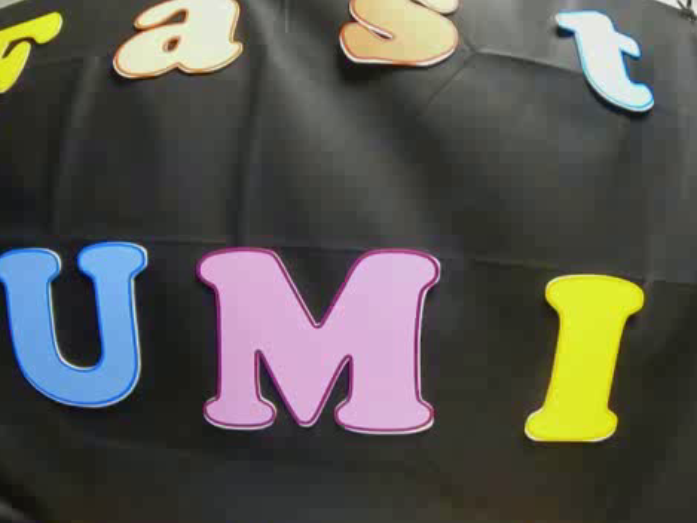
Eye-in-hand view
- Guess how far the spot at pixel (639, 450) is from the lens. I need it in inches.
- Approximately 25.7 in
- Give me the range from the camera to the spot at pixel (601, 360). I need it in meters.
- Approximately 0.673 m
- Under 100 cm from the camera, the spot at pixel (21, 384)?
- Yep
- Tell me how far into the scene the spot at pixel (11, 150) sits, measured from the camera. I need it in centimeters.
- Approximately 70.5 cm
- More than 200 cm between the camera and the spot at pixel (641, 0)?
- Nope
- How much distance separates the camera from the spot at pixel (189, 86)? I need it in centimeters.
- Approximately 74.2 cm
